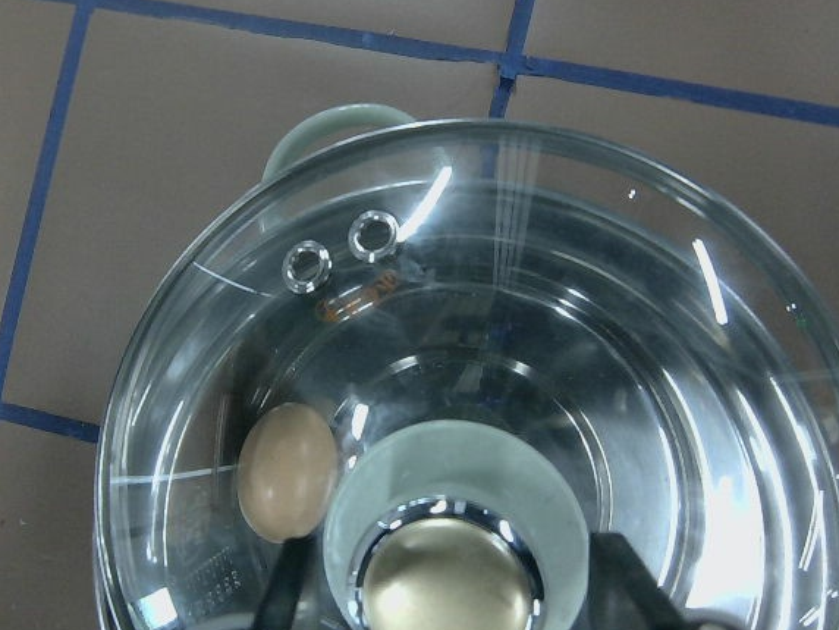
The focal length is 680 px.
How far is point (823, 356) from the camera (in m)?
0.196
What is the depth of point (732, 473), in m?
0.214
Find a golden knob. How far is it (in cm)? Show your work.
Pixel: (446, 595)
Endpoints: (361, 596), (533, 596)
Apparent size = 533 - 361 = 172 px
Real size ~ 3.8 cm
Depth = focal length * real size / apparent size = 680 * 3.8 / 172 = 15.0 cm
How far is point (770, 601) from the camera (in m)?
0.207
